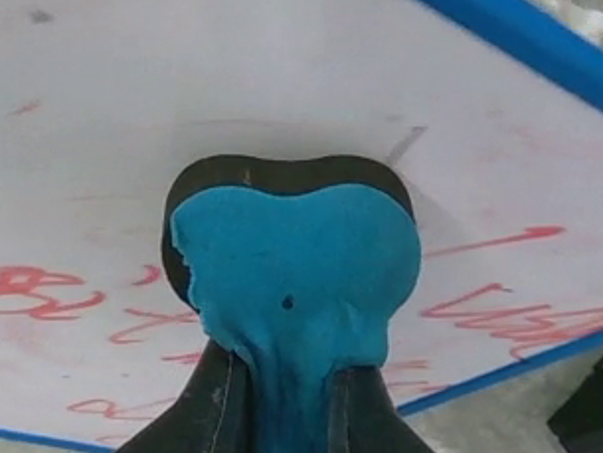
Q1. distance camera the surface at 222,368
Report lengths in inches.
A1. approximately 4.9 inches

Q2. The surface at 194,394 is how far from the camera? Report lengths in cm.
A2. approximately 11.4 centimetres

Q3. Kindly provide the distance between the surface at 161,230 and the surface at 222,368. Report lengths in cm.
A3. approximately 4.3 centimetres

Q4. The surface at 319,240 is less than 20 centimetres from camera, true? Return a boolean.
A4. true

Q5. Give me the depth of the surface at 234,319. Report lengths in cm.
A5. approximately 13.1 centimetres

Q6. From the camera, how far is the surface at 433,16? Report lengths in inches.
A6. approximately 4.4 inches

